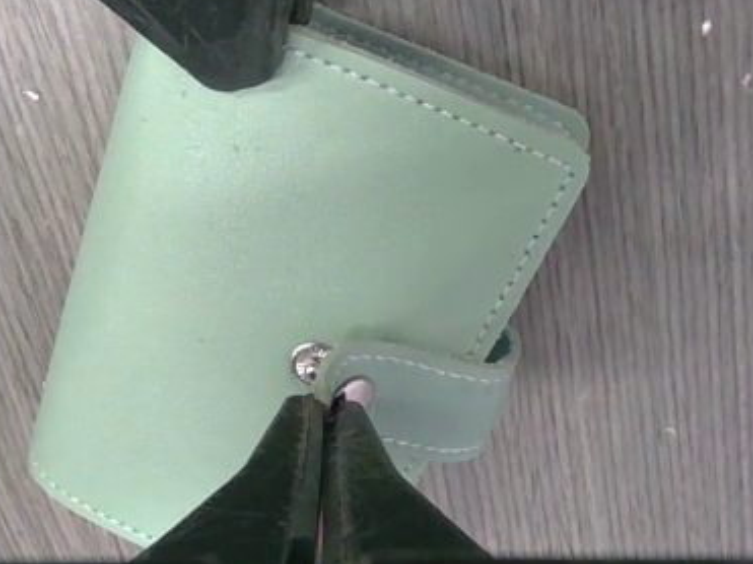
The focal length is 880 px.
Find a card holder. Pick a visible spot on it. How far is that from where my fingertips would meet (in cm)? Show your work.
Where the fingertips would meet: at (318, 418), depth ≈ 14.9 cm
Card holder: at (331, 207), depth ≈ 14.0 cm
Ahead = object depth − fingertip depth = 14.0 − 14.9 = -0.9 cm
Right of the fingertips ≈ 0.2 cm
Down from the fingertips ≈ -3.4 cm
Distance = √(ahead² + right² + down²) = √((-0.9)² + 0.2² + (-3.4)²) = 3.5 cm
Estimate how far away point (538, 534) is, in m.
0.192
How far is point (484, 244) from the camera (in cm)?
14.0
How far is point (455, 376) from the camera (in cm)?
14.9
